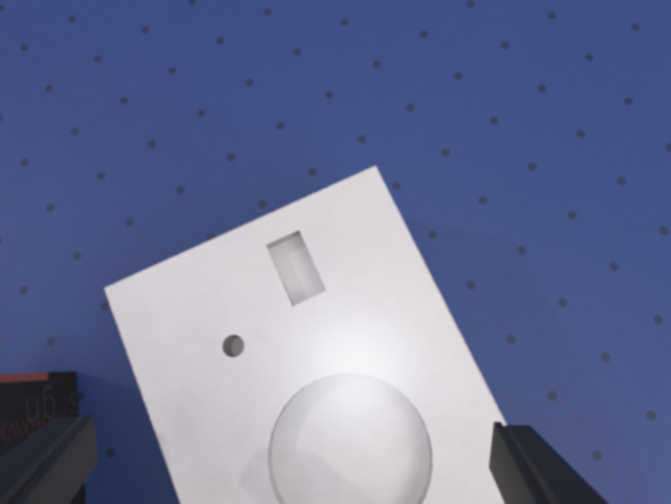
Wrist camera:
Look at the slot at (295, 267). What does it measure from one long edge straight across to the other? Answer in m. 0.01 metres.
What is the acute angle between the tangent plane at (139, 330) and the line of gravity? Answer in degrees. 90 degrees.
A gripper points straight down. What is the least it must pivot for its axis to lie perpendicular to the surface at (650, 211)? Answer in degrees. 0 degrees.
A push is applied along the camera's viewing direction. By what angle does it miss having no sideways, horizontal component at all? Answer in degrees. 12 degrees.
